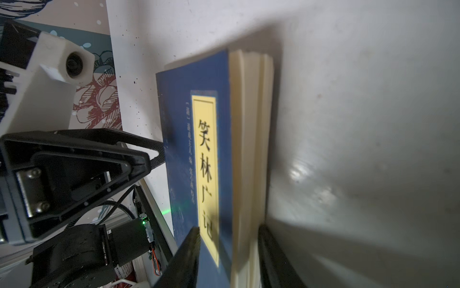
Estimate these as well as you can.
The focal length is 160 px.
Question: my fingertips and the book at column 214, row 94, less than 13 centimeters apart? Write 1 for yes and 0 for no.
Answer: 1

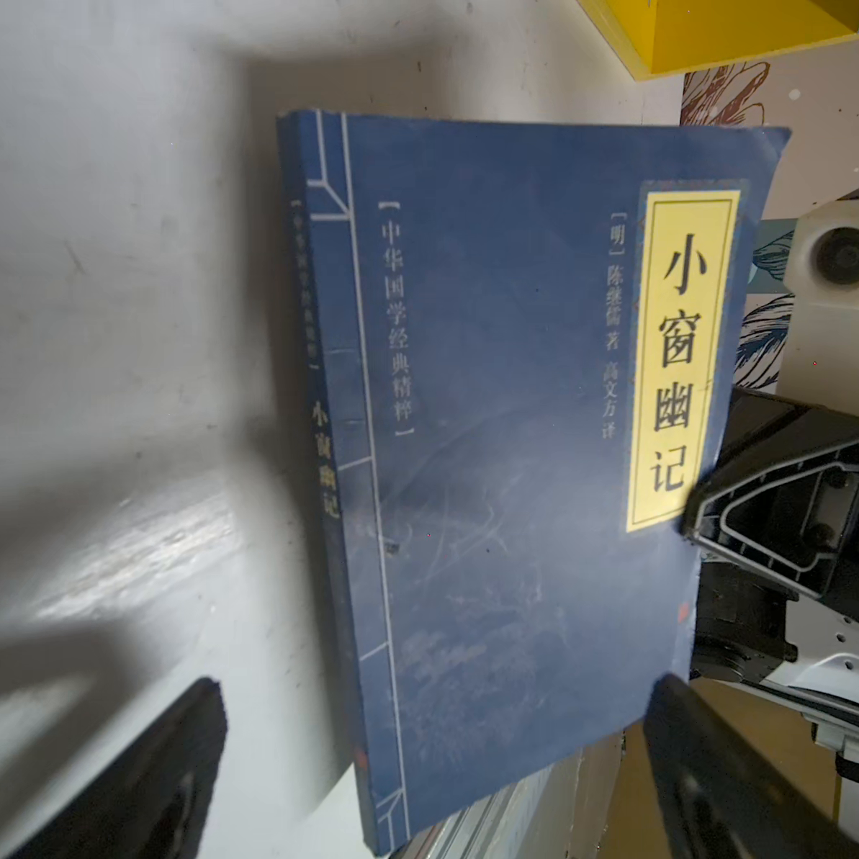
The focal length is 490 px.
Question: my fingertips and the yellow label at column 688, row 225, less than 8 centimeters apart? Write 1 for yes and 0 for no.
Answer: 0

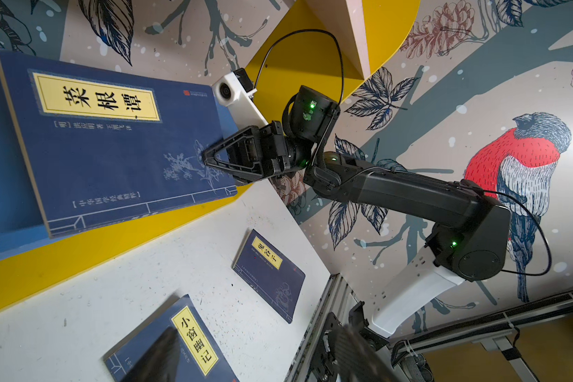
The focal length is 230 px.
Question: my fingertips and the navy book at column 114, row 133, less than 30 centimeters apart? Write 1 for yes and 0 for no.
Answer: 1

